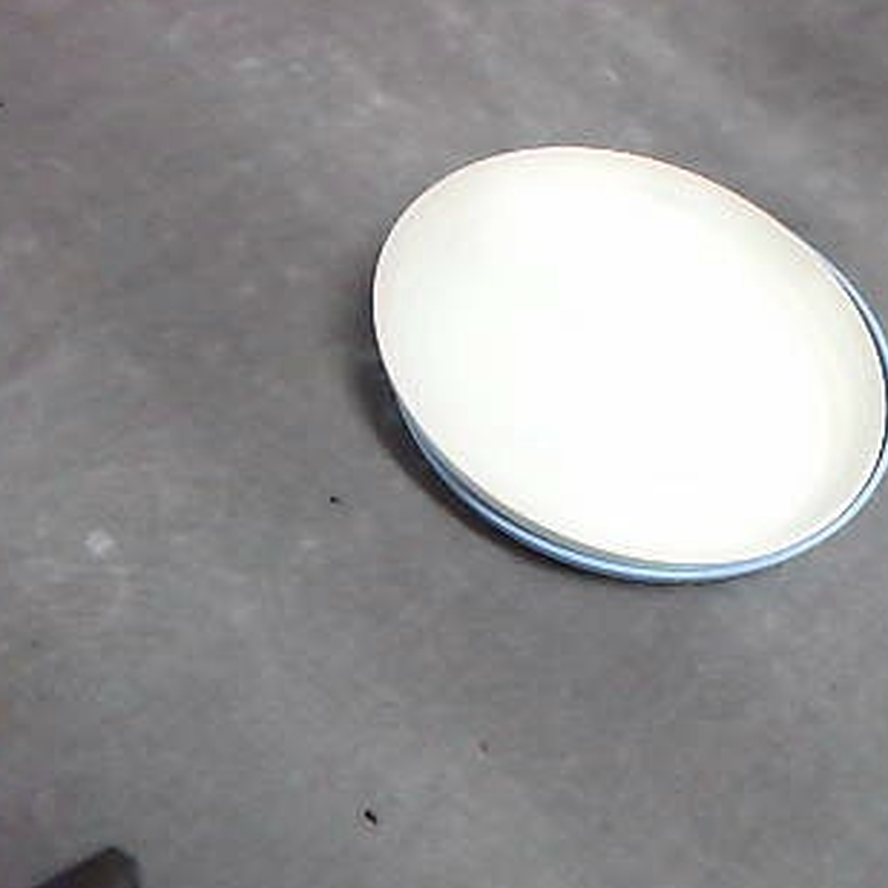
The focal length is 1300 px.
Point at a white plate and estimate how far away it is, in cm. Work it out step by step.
Pixel: (653, 389)
Edge pixels: (385, 245), (868, 487)
Apparent size = √((868 - 385)² + (487 - 245)²) = 540 px
Real size ≈ 20.6 cm
Depth = focal length × real size / apparent size = 1300 × 20.6 / 540 = 49.6 cm
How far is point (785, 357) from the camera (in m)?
0.534
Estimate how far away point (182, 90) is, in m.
0.572
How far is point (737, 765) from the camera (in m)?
0.445
